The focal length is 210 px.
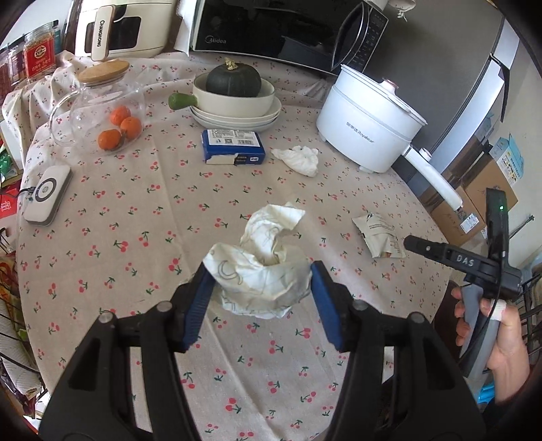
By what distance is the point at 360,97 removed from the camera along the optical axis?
1.047ft

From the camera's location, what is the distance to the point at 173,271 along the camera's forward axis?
0.192 meters

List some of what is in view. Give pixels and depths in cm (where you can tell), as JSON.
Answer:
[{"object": "cherry-print tablecloth", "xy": [135, 237], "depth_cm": 19.7}, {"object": "microwave", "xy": [271, 30]}, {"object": "white electric pot", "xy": [366, 118], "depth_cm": 33.3}, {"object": "dark squash", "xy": [234, 81], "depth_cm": 29.4}, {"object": "blue box", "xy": [234, 145], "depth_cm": 29.9}, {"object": "crumpled cream paper wad", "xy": [261, 265]}]

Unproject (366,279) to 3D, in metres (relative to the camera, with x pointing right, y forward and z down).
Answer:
(0.137, 0.239, 0.086)

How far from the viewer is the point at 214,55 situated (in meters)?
0.340

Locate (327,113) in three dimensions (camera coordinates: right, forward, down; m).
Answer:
(0.144, 0.403, -0.219)

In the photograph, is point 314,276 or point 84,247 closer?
point 314,276

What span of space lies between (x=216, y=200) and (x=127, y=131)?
193 millimetres

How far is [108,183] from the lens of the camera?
0.222 meters

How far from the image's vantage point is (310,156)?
1.056ft

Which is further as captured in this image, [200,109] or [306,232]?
[200,109]

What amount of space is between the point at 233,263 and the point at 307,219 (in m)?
0.195

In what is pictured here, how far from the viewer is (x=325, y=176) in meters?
0.352

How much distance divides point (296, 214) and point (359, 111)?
320 mm

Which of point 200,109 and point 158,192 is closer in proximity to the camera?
point 158,192

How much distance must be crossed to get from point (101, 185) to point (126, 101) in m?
0.192

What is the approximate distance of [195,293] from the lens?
0.266 ft

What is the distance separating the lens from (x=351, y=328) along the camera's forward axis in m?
0.064
